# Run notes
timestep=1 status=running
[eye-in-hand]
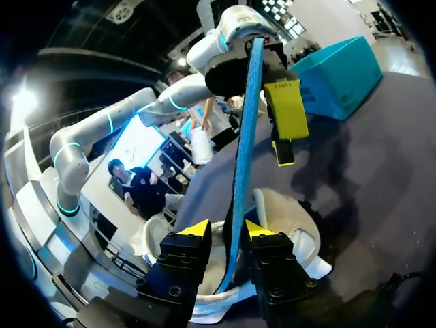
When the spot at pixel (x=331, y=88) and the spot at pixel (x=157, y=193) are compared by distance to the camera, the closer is the spot at pixel (x=331, y=88).
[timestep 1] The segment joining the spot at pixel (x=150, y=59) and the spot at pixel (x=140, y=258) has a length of 656.3 centimeters.
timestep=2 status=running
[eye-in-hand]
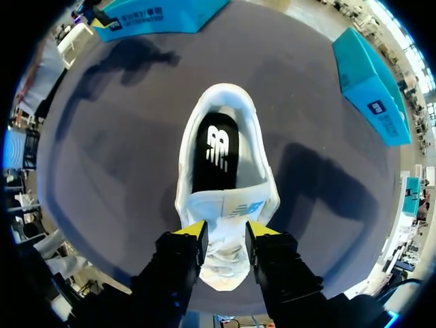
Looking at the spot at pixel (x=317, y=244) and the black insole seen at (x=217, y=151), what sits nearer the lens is the black insole seen at (x=217, y=151).
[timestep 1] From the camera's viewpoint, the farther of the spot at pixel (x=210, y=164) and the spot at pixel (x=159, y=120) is the spot at pixel (x=210, y=164).
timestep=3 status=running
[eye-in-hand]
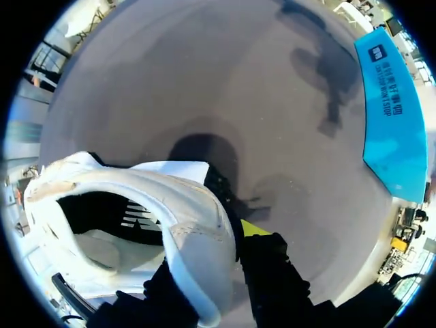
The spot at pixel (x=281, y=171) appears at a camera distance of 14.9 centimeters.
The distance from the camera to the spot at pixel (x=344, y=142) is 15.8 centimeters.
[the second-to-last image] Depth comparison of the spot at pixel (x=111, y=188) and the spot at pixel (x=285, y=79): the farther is the spot at pixel (x=285, y=79).
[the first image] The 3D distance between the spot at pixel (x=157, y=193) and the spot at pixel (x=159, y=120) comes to 151.4 centimeters.
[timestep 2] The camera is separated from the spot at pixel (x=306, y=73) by 25.1 centimeters.
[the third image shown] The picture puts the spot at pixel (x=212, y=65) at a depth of 13.1 centimeters.
